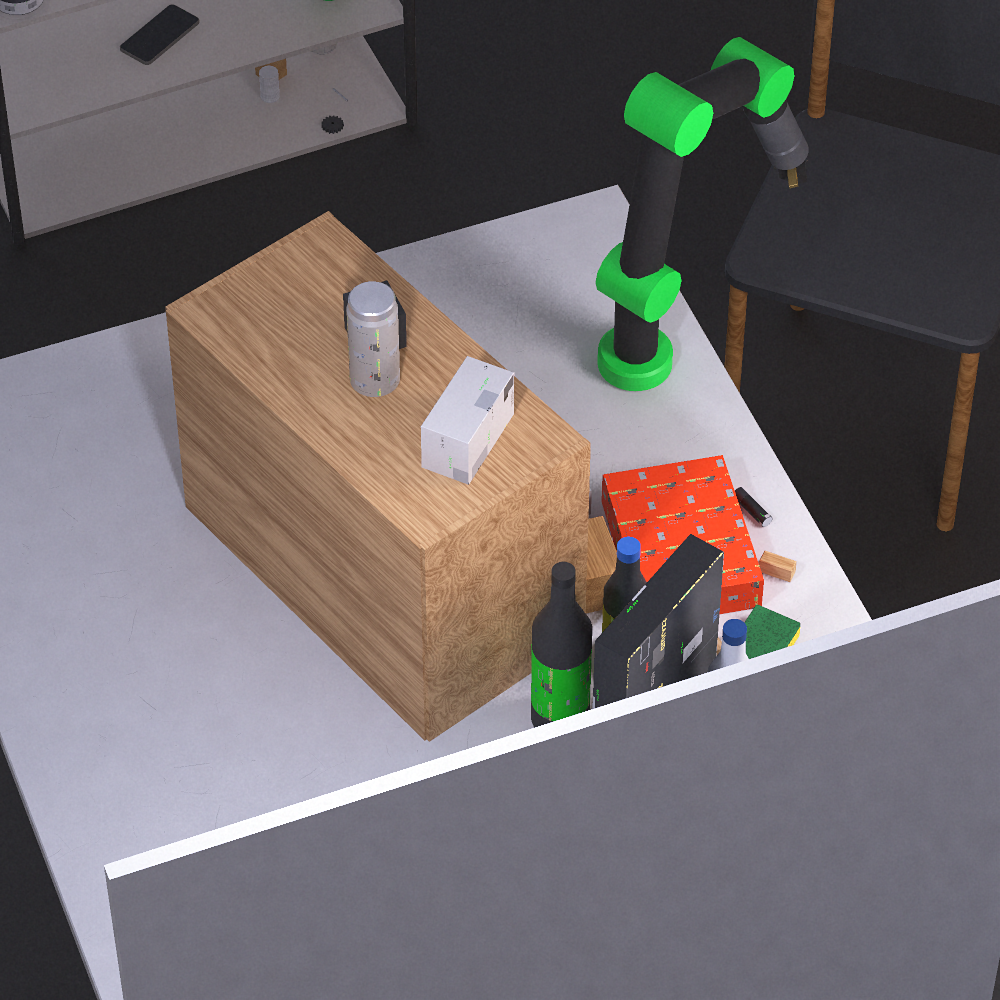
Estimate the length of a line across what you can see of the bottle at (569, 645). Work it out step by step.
Actual size ≈ 7.4 cm
Edges: (532, 645), (591, 645)
Size in the image = 591 − 532 = 59 px
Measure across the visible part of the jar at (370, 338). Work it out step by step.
Actual size ≈ 6.1 cm
Edges: (348, 339), (398, 338)
Size in the image = √((398 − 348)² + (339 − 338)²) = 50 px
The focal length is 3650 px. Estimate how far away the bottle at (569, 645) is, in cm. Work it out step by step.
Depth = focal length × actual size ÷ size in the image = 3650 × 7.4 ÷ 59 = 457.8 cm
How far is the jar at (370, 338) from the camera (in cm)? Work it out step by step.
Depth = focal length × actual size ÷ size in the image = 3650 × 6.1 ÷ 50 = 445.3 cm
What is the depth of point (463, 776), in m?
3.990
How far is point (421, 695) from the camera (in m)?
4.637
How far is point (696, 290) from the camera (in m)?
6.334
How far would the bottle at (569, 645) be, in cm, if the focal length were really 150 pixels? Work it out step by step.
Depth = focal length × actual size ÷ size in the image = 150 × 7.4 ÷ 59 = 18.8 cm
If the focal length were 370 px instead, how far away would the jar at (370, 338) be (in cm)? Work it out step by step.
Depth = focal length × actual size ÷ size in the image = 370 × 6.1 ÷ 50 = 45.1 cm
